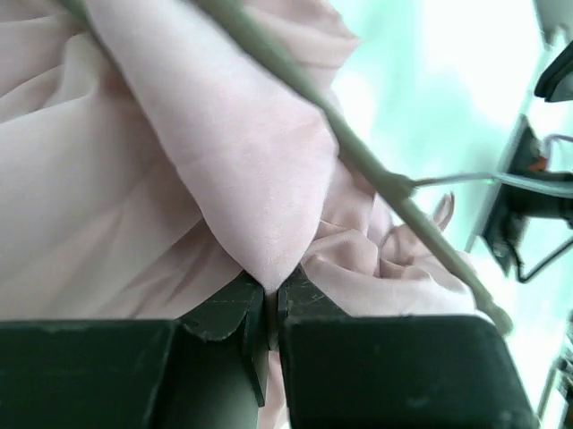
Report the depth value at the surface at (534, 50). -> 0.504 meters.
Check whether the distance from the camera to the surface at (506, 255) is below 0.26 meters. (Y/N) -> N.
